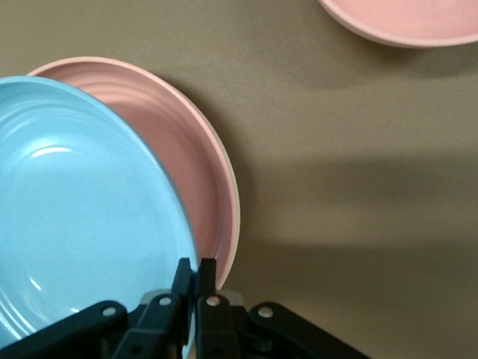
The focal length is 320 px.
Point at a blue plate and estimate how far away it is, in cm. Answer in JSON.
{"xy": [71, 219], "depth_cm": 16.5}
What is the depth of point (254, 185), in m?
0.22
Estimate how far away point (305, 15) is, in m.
0.20
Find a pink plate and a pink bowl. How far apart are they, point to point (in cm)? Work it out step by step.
Pink plate: at (174, 128), depth ≈ 21.1 cm
Pink bowl: at (409, 5), depth ≈ 18.0 cm
Gap in the image plane ≈ 15.3 cm
Depth gap = 21.1 - 18.0 = 3.1 cm
Total distance = √(gap in the image plane² + depth gap²) = √(15.3² + 3.1²) = 15.6 cm
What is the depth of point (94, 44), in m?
0.24
